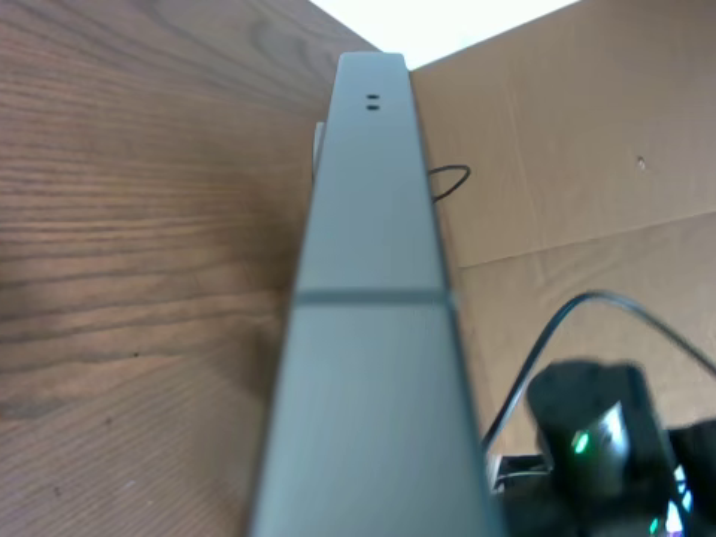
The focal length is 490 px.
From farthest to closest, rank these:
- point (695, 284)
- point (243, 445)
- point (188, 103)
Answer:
point (695, 284)
point (188, 103)
point (243, 445)

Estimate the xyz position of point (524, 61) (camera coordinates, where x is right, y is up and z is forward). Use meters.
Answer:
(0.304, 0.376, 0.863)

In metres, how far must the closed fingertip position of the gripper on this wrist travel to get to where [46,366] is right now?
0.217

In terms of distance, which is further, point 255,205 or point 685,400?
point 685,400

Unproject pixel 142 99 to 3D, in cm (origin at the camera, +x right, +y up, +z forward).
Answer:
(-14.7, 11.6, 33.9)

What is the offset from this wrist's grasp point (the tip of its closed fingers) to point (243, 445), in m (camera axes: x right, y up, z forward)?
(-0.086, -0.093, 0.256)

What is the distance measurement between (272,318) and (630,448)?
0.909 feet

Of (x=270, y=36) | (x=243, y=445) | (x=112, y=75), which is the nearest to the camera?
(x=112, y=75)

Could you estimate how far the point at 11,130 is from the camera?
25.6 centimetres

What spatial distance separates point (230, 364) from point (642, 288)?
2.515 ft

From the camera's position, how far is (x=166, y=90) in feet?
1.186

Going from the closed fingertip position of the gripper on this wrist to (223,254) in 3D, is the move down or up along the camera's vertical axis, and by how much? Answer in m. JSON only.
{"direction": "up", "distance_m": 0.045}

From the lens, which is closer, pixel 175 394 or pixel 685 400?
pixel 175 394

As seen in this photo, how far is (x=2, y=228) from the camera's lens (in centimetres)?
24.1

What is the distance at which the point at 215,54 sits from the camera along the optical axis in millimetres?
426

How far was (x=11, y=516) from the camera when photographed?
0.218 metres

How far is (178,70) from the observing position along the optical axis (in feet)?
1.239

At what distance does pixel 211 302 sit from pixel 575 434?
0.828 ft

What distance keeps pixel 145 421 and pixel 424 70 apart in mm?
860

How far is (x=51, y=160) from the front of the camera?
271 millimetres

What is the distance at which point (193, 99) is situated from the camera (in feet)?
1.266

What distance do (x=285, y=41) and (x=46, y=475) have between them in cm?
47.7

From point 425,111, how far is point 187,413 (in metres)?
0.802

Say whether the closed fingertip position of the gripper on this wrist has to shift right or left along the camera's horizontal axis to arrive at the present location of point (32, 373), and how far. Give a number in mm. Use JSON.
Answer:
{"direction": "left", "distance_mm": 159}

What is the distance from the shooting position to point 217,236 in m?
0.375

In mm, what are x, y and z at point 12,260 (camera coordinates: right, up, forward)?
(-166, 4, 242)

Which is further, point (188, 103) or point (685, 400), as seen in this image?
point (685, 400)
